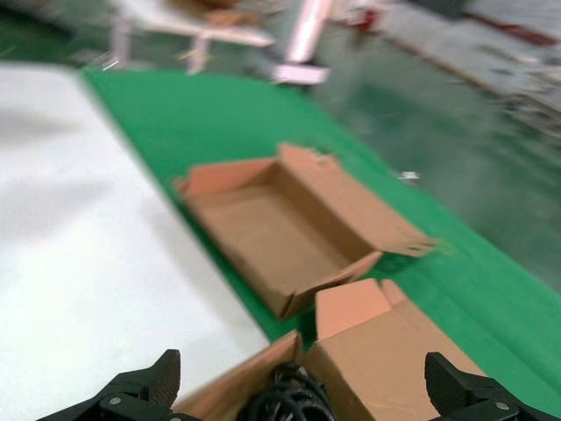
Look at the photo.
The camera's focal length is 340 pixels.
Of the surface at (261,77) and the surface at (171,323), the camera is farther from the surface at (261,77).
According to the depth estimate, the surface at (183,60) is 303.4 centimeters from the camera.
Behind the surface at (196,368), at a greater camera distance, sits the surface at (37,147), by 17.3 centimeters.
